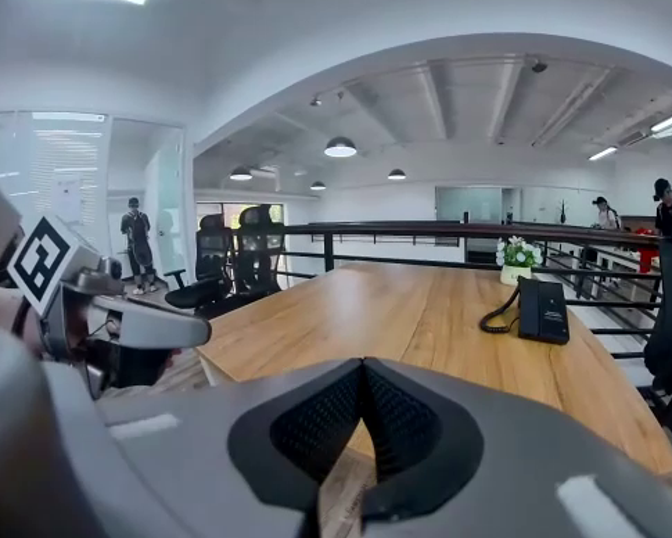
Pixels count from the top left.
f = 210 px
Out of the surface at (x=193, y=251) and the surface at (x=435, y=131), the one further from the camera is the surface at (x=435, y=131).
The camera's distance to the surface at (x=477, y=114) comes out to 9.0 feet.
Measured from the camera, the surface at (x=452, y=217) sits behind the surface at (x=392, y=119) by 4.5 feet.
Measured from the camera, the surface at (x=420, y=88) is 7.7 feet away.
